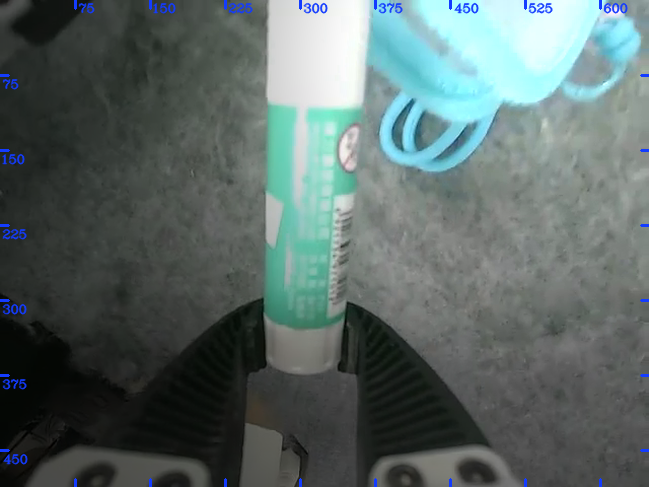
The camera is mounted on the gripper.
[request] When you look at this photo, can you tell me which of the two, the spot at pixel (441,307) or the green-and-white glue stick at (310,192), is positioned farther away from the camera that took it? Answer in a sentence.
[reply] Measured from the camera, the farther of the spot at pixel (441,307) and the green-and-white glue stick at (310,192) is the spot at pixel (441,307).
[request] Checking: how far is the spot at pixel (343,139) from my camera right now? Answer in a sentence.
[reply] In this image, the depth of the spot at pixel (343,139) is roughly 0.095 metres.
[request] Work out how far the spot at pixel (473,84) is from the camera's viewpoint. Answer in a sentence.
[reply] From where the picture was taken, the spot at pixel (473,84) is about 0.140 metres away.
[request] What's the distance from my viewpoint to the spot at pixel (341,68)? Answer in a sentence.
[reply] In camera coordinates, the spot at pixel (341,68) has a depth of 0.089 metres.
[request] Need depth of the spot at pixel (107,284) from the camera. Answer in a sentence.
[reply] The z-distance from the camera to the spot at pixel (107,284) is 0.230 metres.
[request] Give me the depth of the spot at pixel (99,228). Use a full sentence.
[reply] The distance from the camera to the spot at pixel (99,228) comes out to 0.220 metres.
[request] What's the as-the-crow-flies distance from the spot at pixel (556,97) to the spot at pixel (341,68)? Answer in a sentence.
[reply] The distance of the spot at pixel (556,97) from the spot at pixel (341,68) is about 0.157 metres.
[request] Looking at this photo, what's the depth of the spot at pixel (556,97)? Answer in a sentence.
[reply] The spot at pixel (556,97) appears at a camera distance of 0.207 metres.
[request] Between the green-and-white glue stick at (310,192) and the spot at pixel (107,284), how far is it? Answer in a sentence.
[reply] distance from the spot at pixel (107,284) to the green-and-white glue stick at (310,192) is roughly 0.175 metres
